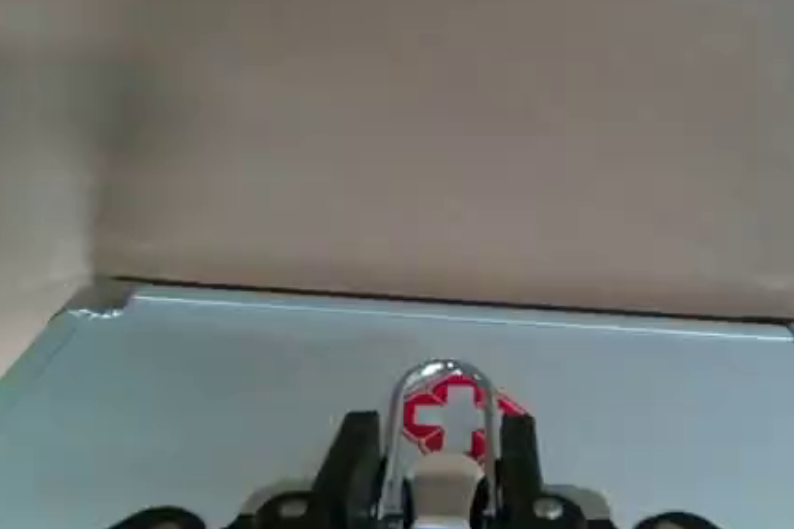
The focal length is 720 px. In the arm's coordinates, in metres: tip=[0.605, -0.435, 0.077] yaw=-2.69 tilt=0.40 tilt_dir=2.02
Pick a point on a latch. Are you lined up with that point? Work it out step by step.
Latch: at (443, 476)
Spot straight below the gripper: (442, 452)
Error right in the picture ≈ 0.001 m
Error up in the picture ≈ 0.000 m
Picture right, in the arm's axes = (cos(yaw), sin(yaw)) = (cos(-2.69), sin(-2.69)) = (-0.900, -0.436)
Picture up, in the arm's axes = (-sin(yaw), cos(yaw)) = (0.436, -0.900)
Move = error right · picture right + error up · picture up = 0.001 · (-0.900, -0.436) + 0.000 · (0.436, -0.900) = (-0.001, 0.000) m
Goal = tip + move = (0.605, -0.435) + (-0.001, 0.000) = (0.604, -0.435) m
Distance to move = √((-0.001)² + 0.000²) = 0.001 m
Lined up (within 0.02 m)? 0.001 < 0.02, so yes
